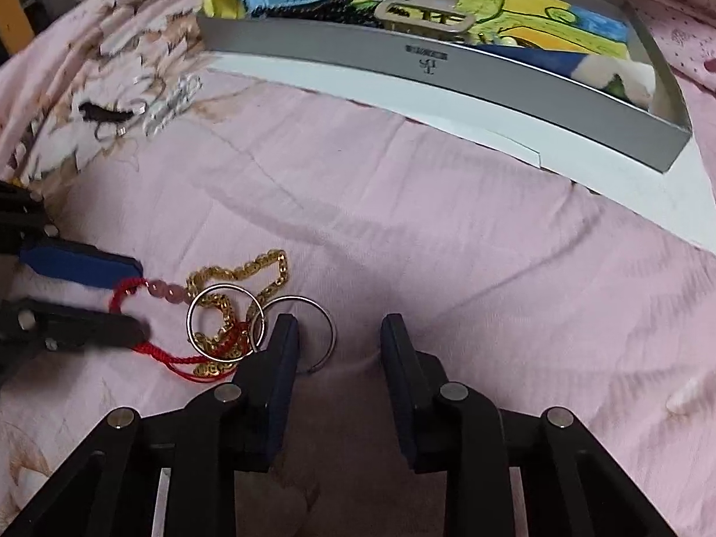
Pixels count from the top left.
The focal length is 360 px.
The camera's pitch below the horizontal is 63°.
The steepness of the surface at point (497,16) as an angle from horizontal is 4°.
